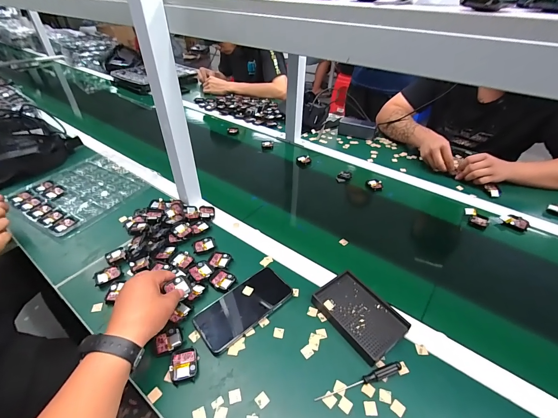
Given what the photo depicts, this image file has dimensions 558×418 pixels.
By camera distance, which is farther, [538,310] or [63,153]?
[63,153]

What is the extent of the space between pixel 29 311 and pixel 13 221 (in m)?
0.921

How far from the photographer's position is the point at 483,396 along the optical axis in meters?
0.385

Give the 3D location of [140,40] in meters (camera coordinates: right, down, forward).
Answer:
(-0.236, -0.288, 0.481)

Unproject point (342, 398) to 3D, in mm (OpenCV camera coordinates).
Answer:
(86, 259, 385)

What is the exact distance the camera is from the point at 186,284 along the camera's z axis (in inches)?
19.55

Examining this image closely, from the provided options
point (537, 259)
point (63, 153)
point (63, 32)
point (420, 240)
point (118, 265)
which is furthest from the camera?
point (63, 32)

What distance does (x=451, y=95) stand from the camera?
0.929 m

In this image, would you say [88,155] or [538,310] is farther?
[88,155]

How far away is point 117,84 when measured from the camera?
1.504 meters

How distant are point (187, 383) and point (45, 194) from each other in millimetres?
629

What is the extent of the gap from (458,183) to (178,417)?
837mm

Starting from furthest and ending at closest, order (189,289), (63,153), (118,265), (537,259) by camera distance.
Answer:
(63,153), (537,259), (118,265), (189,289)

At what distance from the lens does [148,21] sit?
0.460m

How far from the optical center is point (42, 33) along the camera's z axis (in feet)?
5.935

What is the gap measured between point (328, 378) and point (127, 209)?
569mm

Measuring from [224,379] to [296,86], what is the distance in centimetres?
77.9

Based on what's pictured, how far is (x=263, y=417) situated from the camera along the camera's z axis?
0.370 meters

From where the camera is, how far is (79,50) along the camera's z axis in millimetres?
1738

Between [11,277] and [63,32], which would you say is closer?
[11,277]

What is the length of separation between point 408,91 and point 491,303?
0.754 metres

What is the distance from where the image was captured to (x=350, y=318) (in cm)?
46.1

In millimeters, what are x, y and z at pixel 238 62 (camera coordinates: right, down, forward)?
(-232, -835, 1609)
